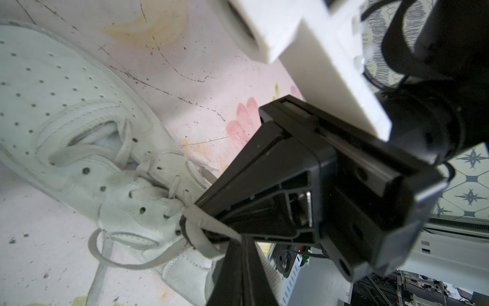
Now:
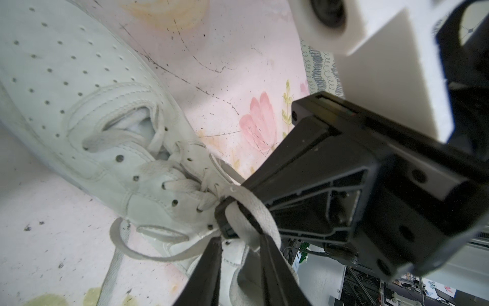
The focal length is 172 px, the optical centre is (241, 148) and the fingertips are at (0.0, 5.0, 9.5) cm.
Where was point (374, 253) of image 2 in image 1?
[336, 254]
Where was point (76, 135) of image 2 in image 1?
[43, 151]
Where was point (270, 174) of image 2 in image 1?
[228, 181]
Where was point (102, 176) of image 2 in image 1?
[71, 188]
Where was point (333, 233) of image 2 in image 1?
[298, 235]
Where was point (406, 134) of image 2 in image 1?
[352, 133]
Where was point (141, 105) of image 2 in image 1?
[108, 120]
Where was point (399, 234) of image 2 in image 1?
[354, 233]
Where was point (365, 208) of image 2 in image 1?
[322, 209]
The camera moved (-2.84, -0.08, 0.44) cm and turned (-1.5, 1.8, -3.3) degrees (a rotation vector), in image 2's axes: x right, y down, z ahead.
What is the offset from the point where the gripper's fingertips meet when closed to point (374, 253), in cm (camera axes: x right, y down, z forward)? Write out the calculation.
Match in image 1: (336, 254)
Lens distortion: small
Corrected for the turn = (336, 254) rotated by (1.5, -1.8, 3.3) degrees = (322, 251)
Disparity in x = 322 − 374 = -52 px
Pixels from centre = 322 − 241 = 81 px
Depth = (focal length × move right − pixels from centre × move ahead) ÷ disparity = (172 × (-2.84) − 81 × 0.44) ÷ (-52) = (-488.48 − 35.64) ÷ (-52) = -524.12 ÷ (-52) = 10.1 cm
Right of the camera ≈ 7.8 cm
Down from the camera ≈ 5.8 cm
Offset = (right, down, depth) − fingertips = (7.8, 5.8, 10.1) − (0.0, 5.0, 9.5) = (7.8, 0.8, 0.6) cm
Would the fingertips close on that exact spot? no
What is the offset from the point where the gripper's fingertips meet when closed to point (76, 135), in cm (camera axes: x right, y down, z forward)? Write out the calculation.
Match in image 1: (43, 151)
Lens distortion: small
Corrected for the turn = (43, 151) rotated by (1.5, -1.8, 3.3) degrees = (30, 135)
Disparity in x = 30 − 76 = -46 px
Pixels from centre = 30 − 241 = -211 px
Depth = (focal length × move right − pixels from centre × move ahead) ÷ disparity = (172 × (-2.84) − (-211) × 0.44) ÷ (-46) = (-488.48 − (-92.84)) ÷ (-46) = -395.64 ÷ (-46) = 8.6 cm
Right of the camera = (x − centre x) × depth ÷ focal length = (76 − 241) × 8.6 ÷ 172 = -8.2 cm
Down from the camera = (y − centre y) × depth ÷ focal length = (135 − 148) × 8.6 ÷ 172 = -0.7 cm
Offset = (right, down, depth) − fingertips = (-8.2, -0.7, 8.6) − (0.0, 5.0, 9.5) = (-8.2, -5.7, -0.9) cm
Would the fingertips close on that exact spot? no
